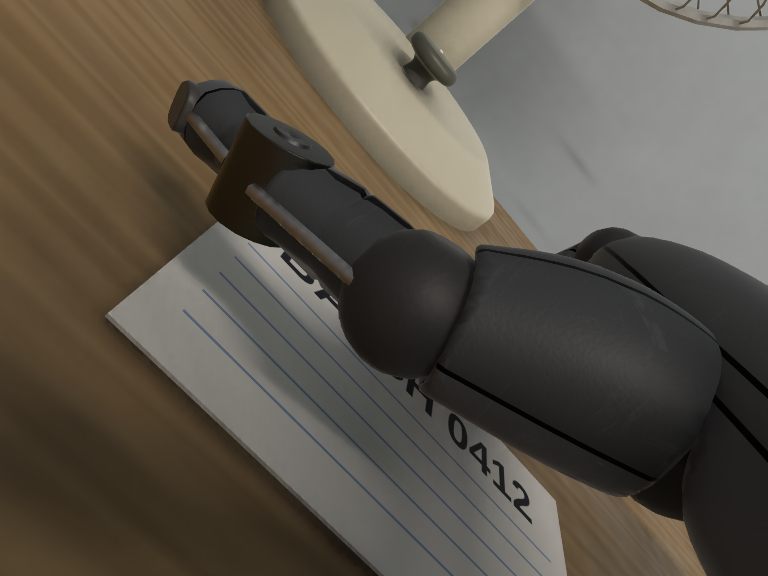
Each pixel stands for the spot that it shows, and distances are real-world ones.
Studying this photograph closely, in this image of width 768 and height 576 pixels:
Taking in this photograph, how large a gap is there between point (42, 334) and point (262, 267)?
5.6 cm

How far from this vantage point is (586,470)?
2.91 inches

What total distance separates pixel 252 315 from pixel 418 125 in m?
0.172

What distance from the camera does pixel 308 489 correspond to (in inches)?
4.17

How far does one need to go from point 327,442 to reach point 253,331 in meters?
0.025

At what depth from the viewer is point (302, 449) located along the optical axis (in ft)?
0.363

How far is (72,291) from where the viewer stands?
0.094m

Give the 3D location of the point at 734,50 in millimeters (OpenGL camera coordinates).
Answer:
(265, 179, -476)

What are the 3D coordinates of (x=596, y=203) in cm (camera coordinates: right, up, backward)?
(18.2, 7.2, -53.8)

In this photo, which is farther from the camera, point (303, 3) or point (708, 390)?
point (303, 3)

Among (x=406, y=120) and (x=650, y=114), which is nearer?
(x=406, y=120)

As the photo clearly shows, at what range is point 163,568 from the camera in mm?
79

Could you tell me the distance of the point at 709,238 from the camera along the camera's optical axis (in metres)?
0.540

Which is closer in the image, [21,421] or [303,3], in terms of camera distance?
[21,421]

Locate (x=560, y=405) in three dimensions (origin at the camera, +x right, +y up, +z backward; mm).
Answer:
(20, -13, -70)

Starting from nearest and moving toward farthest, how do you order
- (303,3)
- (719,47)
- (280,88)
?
(280,88), (303,3), (719,47)

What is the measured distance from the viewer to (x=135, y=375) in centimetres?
9.4

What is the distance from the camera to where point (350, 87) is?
0.254 m

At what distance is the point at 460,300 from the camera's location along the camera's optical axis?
0.073 m

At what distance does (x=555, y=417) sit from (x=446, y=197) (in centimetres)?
21.9

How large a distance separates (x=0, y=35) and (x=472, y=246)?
227mm

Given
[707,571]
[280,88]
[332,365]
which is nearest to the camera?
[707,571]

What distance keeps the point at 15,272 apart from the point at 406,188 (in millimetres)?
200
